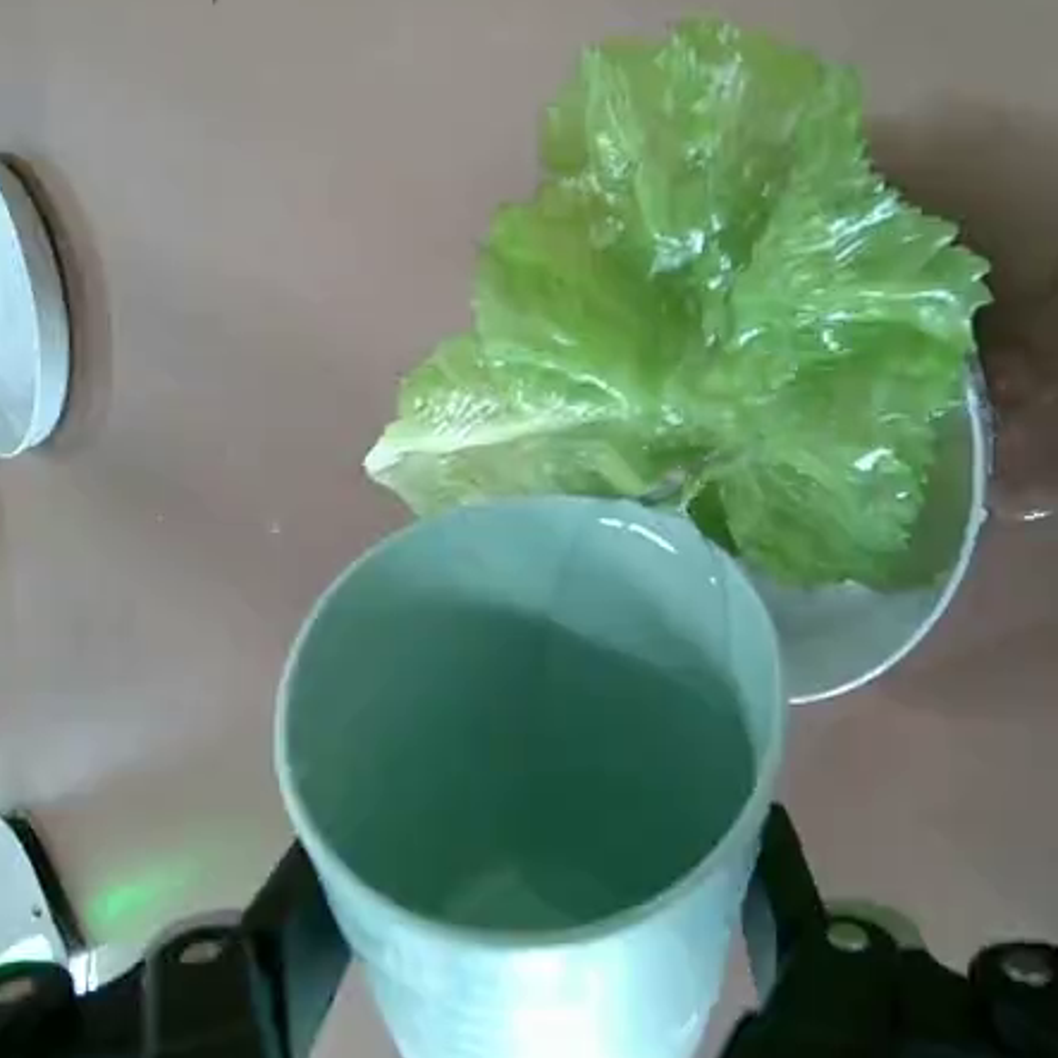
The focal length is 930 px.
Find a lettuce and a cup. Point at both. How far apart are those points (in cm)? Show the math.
Lettuce: at (724, 325), depth ≈ 19.8 cm
Cup: at (533, 705), depth ≈ 15.6 cm
Gap across the image ≈ 8.1 cm
Depth gap = 19.8 - 15.6 = 4.2 cm
Total distance = √(gap across the image² + depth gap²) = √(8.1² + 4.2²) = 9.1 cm
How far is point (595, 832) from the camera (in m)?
0.17
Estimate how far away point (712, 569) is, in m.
0.13
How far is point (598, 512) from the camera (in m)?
0.14
